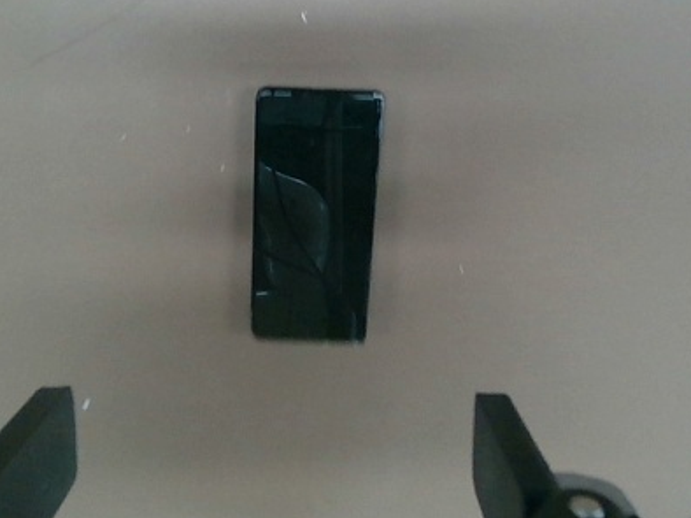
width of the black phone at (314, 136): 3 in.
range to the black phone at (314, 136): 15 in.
